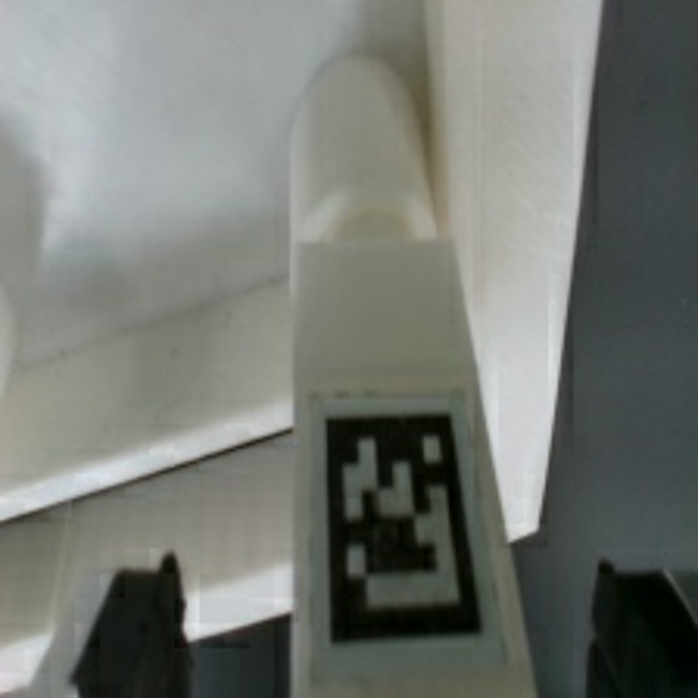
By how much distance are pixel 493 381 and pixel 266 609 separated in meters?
0.095

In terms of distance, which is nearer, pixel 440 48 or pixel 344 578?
pixel 344 578

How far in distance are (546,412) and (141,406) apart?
4.54 inches

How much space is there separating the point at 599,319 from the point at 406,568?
0.417 feet

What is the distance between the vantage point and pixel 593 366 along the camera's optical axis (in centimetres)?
18.1

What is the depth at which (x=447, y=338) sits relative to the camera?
0.284 feet

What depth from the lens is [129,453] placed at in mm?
139

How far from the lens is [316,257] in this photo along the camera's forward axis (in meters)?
0.093

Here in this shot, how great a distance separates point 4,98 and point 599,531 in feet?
0.819

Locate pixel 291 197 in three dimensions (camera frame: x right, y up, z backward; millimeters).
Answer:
(-15, 19, -116)

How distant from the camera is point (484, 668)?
66 millimetres

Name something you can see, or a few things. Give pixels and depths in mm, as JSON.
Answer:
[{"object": "framed leg", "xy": [387, 468], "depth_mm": 76}]

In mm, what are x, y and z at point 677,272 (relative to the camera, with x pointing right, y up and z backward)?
(106, 13, -162)

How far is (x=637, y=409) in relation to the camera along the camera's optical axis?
195 mm

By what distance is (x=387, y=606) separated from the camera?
0.224 ft

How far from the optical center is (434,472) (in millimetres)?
76

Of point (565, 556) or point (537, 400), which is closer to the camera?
point (537, 400)

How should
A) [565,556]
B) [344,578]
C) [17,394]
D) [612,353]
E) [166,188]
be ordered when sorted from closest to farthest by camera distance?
[344,578] → [166,188] → [17,394] → [612,353] → [565,556]
